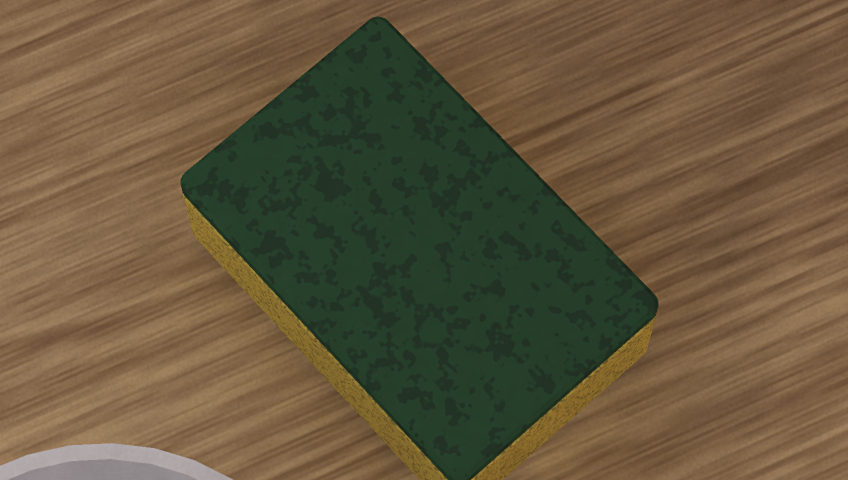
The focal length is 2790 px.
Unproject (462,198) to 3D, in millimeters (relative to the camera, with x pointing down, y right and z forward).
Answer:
(-9, 8, 602)

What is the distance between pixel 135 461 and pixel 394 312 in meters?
0.10

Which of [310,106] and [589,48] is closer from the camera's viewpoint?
[310,106]

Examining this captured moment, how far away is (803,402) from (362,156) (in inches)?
4.47

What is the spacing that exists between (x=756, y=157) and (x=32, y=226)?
0.17m

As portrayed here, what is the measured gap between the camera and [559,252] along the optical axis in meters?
0.60

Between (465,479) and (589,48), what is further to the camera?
(589,48)

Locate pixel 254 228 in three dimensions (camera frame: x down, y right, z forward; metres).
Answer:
(-0.002, -0.036, 0.600)

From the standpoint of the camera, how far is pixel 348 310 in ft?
1.95

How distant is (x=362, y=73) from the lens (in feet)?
2.00

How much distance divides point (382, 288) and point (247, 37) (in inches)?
3.40

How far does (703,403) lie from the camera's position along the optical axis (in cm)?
62.3

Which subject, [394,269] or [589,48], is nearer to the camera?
[394,269]

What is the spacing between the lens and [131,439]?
62.1 centimetres

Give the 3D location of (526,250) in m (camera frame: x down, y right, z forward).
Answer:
(0.002, 0.022, 0.598)

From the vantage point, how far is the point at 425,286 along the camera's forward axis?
59.5 centimetres

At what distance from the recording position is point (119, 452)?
51.5 centimetres

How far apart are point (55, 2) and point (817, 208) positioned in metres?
0.18

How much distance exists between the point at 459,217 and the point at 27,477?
0.13 meters

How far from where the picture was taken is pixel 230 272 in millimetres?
628

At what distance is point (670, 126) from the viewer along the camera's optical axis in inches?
25.35
